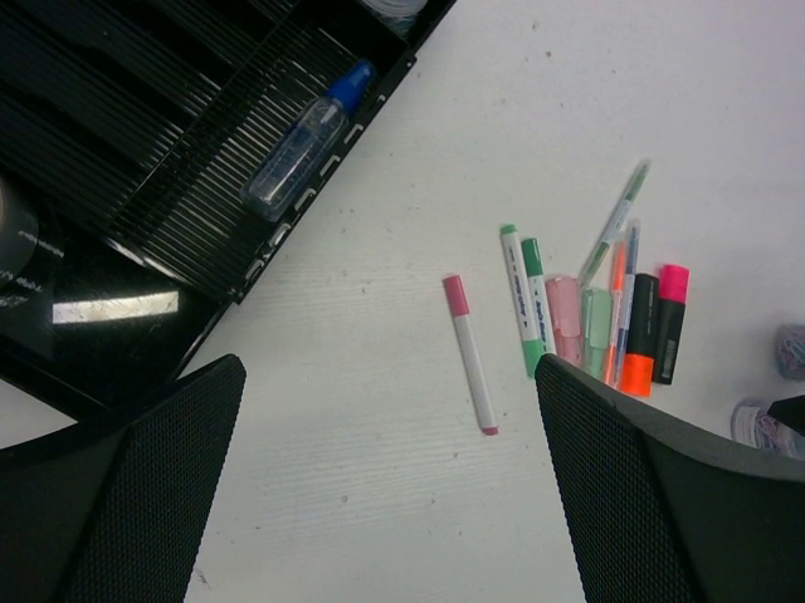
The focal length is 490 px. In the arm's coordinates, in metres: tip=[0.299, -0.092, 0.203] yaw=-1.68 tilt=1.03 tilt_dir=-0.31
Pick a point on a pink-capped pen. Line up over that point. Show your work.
Pink-capped pen: pixel (472, 353)
Where the gripper would land: (303, 383)
Error right in the picture ≈ 0.122 m
Error up in the picture ≈ 0.022 m
Picture right, in the arm's axes = (cos(yaw), sin(yaw)) = (cos(-1.68), sin(-1.68)) = (-0.109, -0.994)
Picture up, in the arm's axes = (-sin(yaw), cos(yaw)) = (0.994, -0.109)
Move = error right · picture right + error up · picture up = 0.122 · (-0.109, -0.994) + 0.022 · (0.994, -0.109) = (0.009, -0.124) m
Target = tip + move = (0.299, -0.092) + (0.009, -0.124) = (0.308, -0.216) m
Distance to move = √(0.009² + (-0.124)²) = 0.124 m
Lined up before the move (within 0.02 m)? 0.124 ≥ 0.02, so no
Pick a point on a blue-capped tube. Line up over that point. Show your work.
Blue-capped tube: pixel (302, 145)
Where the gripper would land: (303, 383)
Error right in the picture ≈ -0.011 m
Error up in the picture ≈ 0.149 m
Picture right, in the arm's axes = (cos(yaw), sin(yaw)) = (cos(-1.68), sin(-1.68)) = (-0.109, -0.994)
Picture up, in the arm's axes = (-sin(yaw), cos(yaw)) = (0.994, -0.109)
Move = error right · picture right + error up · picture up = -0.011 · (-0.109, -0.994) + 0.149 · (0.994, -0.109) = (0.149, -0.005) m
Target = tip + move = (0.299, -0.092) + (0.149, -0.005) = (0.448, -0.097) m
Distance to move = √(0.149² + (-0.005)²) = 0.149 m
Lined up before the move (within 0.02 m)? 0.149 ≥ 0.02, so no
